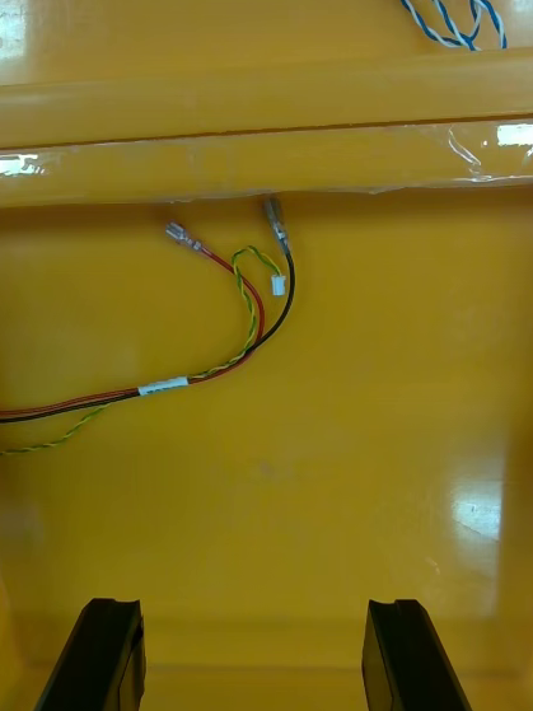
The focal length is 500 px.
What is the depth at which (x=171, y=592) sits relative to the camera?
27.5 centimetres

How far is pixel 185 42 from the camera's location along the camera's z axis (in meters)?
0.185

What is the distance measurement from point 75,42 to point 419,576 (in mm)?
290

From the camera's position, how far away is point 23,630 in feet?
0.954

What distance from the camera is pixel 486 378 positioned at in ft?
0.738

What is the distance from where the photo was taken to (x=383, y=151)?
13.6 centimetres

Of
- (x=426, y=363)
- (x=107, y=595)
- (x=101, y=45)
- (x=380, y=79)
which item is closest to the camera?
(x=380, y=79)

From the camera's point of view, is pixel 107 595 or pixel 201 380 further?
pixel 107 595

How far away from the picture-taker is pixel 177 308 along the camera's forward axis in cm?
21.9

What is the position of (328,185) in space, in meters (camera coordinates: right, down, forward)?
(0.017, -0.047, 0.140)

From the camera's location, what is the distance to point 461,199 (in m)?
0.200

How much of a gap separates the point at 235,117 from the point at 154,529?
206 mm

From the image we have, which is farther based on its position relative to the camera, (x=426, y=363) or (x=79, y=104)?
(x=426, y=363)

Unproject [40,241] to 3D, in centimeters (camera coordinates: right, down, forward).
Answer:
(-9.6, -4.9, 21.2)

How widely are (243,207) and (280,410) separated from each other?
9.1 cm

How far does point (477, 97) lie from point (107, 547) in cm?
25.9

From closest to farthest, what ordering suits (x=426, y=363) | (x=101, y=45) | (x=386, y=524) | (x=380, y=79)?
(x=380, y=79) < (x=101, y=45) < (x=426, y=363) < (x=386, y=524)

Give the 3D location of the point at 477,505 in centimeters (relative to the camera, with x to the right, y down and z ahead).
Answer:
(10.4, 7.4, 24.7)

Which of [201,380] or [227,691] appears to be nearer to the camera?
[201,380]

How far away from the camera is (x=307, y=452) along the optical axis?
241 mm

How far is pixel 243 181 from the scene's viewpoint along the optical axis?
140mm

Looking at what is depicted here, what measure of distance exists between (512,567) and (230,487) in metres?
0.153

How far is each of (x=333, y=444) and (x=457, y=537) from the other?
8.4 cm
